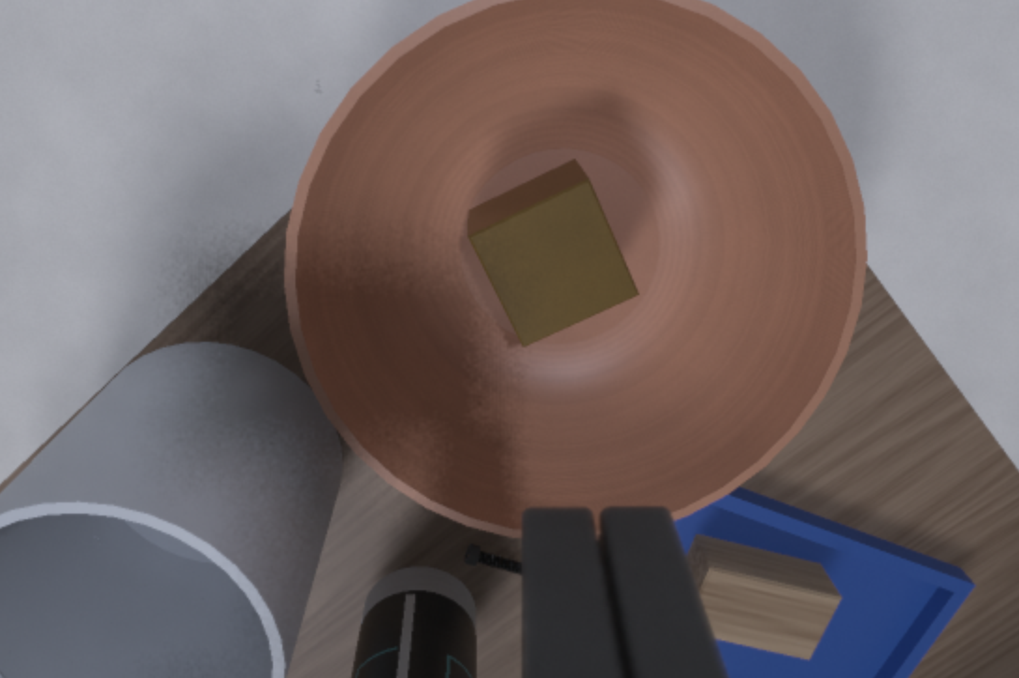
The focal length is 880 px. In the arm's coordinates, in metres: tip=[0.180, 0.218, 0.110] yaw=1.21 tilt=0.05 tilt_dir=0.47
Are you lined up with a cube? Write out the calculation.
Cube: at (550, 253)
Going straight down, the gripper lands at: (523, 265)
Error right in the picture ≈ 0.008 m
Error up in the picture ≈ 0.004 m
Picture right, in the arm's axes = (cos(yaw), sin(yaw)) = (cos(1.21), sin(1.21)) = (0.353, 0.936)
Picture up, in the arm's axes = (-sin(yaw), cos(yaw)) = (-0.936, 0.353)
Move = error right * picture right + error up * picture up = 0.008 * (0.353, 0.936) + 0.004 * (-0.936, 0.353) = (-0.001, 0.009) m
Target = tip + move = (0.180, 0.218) + (-0.001, 0.009) = (0.179, 0.227) m
Distance to move = sqrt((-0.001)^2 + 0.009^2) = 0.009 m
Lined up (within 0.02 m)? 0.009 < 0.02, so yes
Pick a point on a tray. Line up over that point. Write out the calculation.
Tray: at (861, 634)
Going straight down, the gripper lands at: (523, 265)
Error right in the picture ≈ 0.137 m
Error up in the picture ≈ -0.163 m
Picture right, in the arm's axes = (cos(yaw), sin(yaw)) = (cos(1.21), sin(1.21)) = (0.353, 0.936)
Picture up, in the arm's axes = (-sin(yaw), cos(yaw)) = (-0.936, 0.353)
Move = error right * picture right + error up * picture up = 0.137 * (0.353, 0.936) + (-0.163) * (-0.936, 0.353) = (0.201, 0.071) m
Target = tip + move = (0.180, 0.218) + (0.201, 0.071) = (0.381, 0.289) m
Distance to move = sqrt(0.201^2 + 0.071^2) = 0.213 m
Lined up before moving (within 0.02 m)? 0.213 >= 0.02, so no
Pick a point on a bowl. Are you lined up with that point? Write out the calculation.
Bowl: at (683, 208)
Going straight down, the gripper lands at: (523, 265)
Error right in the picture ≈ 0.053 m
Error up in the picture ≈ 0.009 m
Picture right, in the arm's axes = (cos(yaw), sin(yaw)) = (cos(1.21), sin(1.21)) = (0.353, 0.936)
Picture up, in the arm's axes = (-sin(yaw), cos(yaw)) = (-0.936, 0.353)
Move = error right * picture right + error up * picture up = 0.053 * (0.353, 0.936) + 0.009 * (-0.936, 0.353) = (0.010, 0.053) m
Target = tip + move = (0.180, 0.218) + (0.010, 0.053) = (0.190, 0.271) m
Distance to move = sqrt(0.010^2 + 0.053^2) = 0.054 m
Lined up (within 0.02 m)? 0.054 >= 0.02, so no
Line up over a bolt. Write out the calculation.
Bolt: at (490, 559)
Going straight down, the gripper lands at: (523, 265)
Error right in the picture ≈ -0.009 m
Error up in the picture ≈ -0.122 m
Picture right, in the arm's axes = (cos(yaw), sin(yaw)) = (cos(1.21), sin(1.21)) = (0.353, 0.936)
Picture up, in the arm's axes = (-sin(yaw), cos(yaw)) = (-0.936, 0.353)
Move = error right * picture right + error up * picture up = -0.009 * (0.353, 0.936) + (-0.122) * (-0.936, 0.353) = (0.111, -0.051) m
Target = tip + move = (0.180, 0.218) + (0.111, -0.051) = (0.291, 0.167) m
Distance to move = sqrt(0.111^2 + (-0.051)^2) = 0.122 m
Lined up before moving (within 0.02 m)? 0.122 >= 0.02, so no
